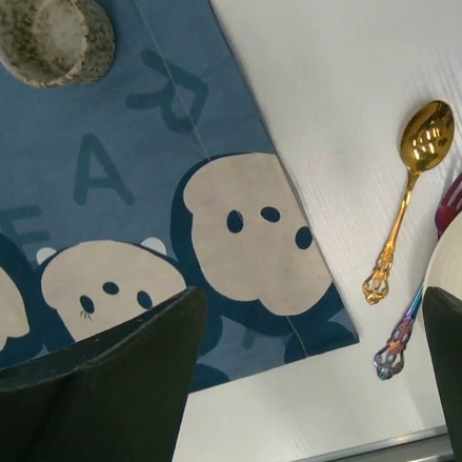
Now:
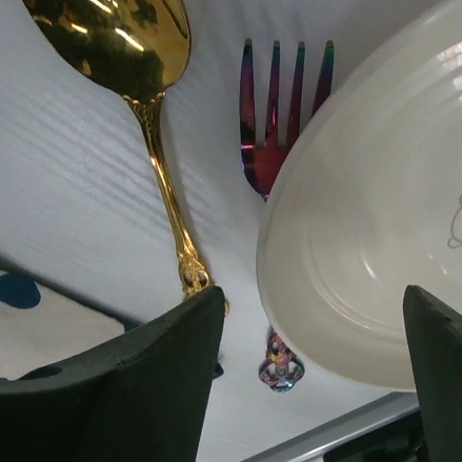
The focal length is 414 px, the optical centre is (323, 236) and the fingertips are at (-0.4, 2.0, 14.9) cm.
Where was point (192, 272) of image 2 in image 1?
[383, 260]
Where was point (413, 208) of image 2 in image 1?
out of view
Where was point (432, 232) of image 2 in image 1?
out of view
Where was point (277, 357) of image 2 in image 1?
[394, 344]
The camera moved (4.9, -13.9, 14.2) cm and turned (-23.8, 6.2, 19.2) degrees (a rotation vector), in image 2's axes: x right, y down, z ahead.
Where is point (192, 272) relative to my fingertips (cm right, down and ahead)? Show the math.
Match in image 1: (383, 260)
Lens distortion: small
With the camera's turn undone = (383, 260) rotated by (23.8, -6.2, -19.2) degrees = (315, 70)
Shift in y = 70 - 272 = -202 px
Pixels from centre = 70 - 236 = -166 px
Depth = (focal length · move down - pixels from centre · move ahead) / shift = (414 · (-13.9) - (-166) · 14.2) / (-202) = (-5754.6 - (-2357.2)) / (-202) = -3397.4 / (-202) = 16.8 cm
Right of the camera = (x - centre x) · depth / focal length = (192 - 323) · 16.8 / 414 = -5.3 cm
Down from the camera = (y - centre y) · depth / focal length = (272 - 236) · 16.8 / 414 = 1.5 cm
From the fingertips = (right, down, depth) - fingertips = (-5.3, 1.5, 16.8) - (-0.4, 2.0, 14.9) = (-4.9, -0.5, 1.9) cm
Between the fingers? no
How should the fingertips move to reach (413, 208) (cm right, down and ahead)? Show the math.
Match in image 1: out of view, so can't triangulate
Depth ≈ 16.0 cm
Right of the camera = (x - centre x) · depth / focal length = (413 - 323) · 16.0 / 414 = 3.5 cm
Down from the camera = (y - centre y) · depth / focal length = (208 - 236) · 16.0 / 414 = -1.1 cm
From the fingertips = (right, down, depth) - fingertips = (3.5, -1.1, 16.0) - (-0.4, 2.0, 14.9) = (3.9, -3.1, 1.1) cm
Between the fingers? no
